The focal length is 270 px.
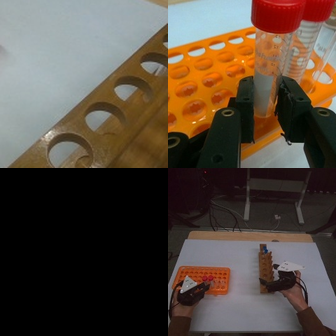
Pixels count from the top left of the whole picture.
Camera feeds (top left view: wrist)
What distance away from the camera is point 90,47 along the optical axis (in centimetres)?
33.0

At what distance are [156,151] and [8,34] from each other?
0.211m

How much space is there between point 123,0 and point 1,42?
190 mm

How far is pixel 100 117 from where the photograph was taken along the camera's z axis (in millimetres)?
265

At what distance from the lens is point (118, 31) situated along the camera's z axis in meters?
0.355

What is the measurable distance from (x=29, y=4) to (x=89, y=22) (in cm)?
9.3

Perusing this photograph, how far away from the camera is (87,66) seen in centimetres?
30.8

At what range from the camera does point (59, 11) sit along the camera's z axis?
14.71 inches

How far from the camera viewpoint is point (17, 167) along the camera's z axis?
135 millimetres

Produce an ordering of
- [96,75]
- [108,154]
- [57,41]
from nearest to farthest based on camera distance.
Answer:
[108,154], [96,75], [57,41]

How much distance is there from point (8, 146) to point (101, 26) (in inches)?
7.88

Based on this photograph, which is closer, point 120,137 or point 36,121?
point 120,137

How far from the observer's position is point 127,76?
0.186m

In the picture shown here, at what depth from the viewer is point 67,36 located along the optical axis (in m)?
0.340

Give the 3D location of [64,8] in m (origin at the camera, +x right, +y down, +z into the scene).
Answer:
(-0.028, -0.107, 0.381)

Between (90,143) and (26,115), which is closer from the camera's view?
(90,143)

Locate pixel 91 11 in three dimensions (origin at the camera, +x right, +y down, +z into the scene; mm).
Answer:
(9, -99, 380)
